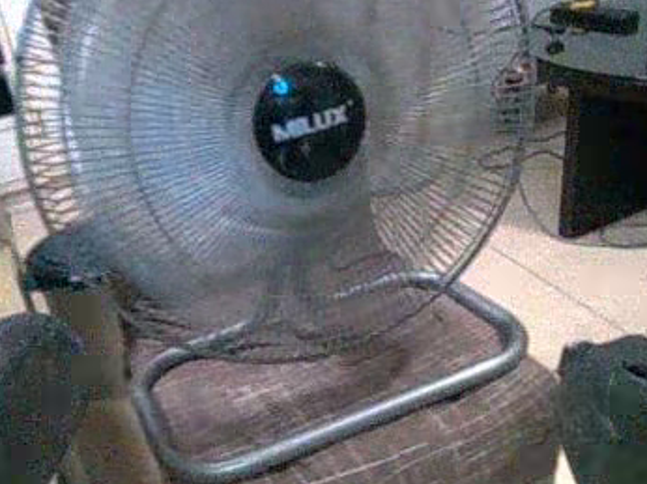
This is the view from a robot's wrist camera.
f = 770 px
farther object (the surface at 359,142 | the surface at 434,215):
surface at 434,215
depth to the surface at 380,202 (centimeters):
63.9
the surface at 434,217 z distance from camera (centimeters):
68.0
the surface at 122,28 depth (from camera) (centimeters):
52.7
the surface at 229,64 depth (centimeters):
54.6
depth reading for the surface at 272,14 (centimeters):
53.6
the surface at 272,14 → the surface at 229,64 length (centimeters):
4.6
